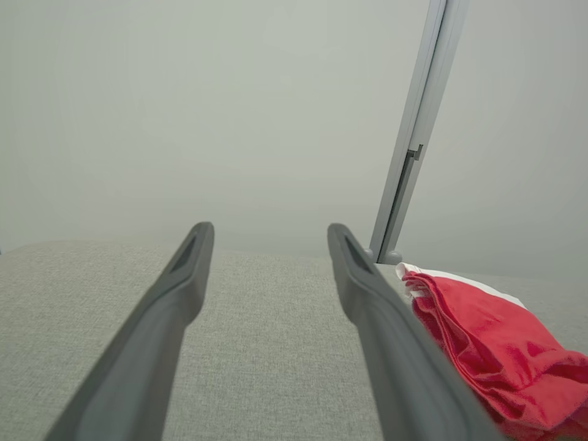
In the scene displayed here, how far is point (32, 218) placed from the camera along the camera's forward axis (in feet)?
2.37

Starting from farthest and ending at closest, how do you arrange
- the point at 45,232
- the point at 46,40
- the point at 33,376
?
the point at 45,232, the point at 46,40, the point at 33,376

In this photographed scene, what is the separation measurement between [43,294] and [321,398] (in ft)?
1.01

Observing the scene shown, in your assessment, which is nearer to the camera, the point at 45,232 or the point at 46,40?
the point at 46,40

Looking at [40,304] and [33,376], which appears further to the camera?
[40,304]

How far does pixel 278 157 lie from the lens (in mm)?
663

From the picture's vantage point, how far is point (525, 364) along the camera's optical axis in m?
0.21

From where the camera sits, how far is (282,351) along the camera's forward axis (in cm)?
27.5

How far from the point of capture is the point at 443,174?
0.69m

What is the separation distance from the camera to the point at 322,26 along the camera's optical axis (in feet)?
1.83

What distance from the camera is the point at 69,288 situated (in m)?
0.32

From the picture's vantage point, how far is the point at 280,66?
23.11 inches

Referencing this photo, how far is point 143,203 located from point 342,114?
0.50 metres

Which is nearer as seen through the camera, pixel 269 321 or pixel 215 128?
pixel 269 321

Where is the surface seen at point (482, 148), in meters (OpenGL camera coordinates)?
(0.413, 0.158, -0.663)

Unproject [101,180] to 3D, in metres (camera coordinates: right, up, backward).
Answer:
(-0.452, 0.093, -0.680)

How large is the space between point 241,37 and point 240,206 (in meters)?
0.36

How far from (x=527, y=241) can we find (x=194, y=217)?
2.704 feet

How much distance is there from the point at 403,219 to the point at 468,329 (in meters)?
0.51

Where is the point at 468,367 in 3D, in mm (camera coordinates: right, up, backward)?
(122, -102, -214)

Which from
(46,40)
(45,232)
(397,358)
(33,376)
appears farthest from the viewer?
(45,232)

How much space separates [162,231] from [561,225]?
98.1 cm

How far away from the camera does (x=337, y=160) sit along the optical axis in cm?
66.8
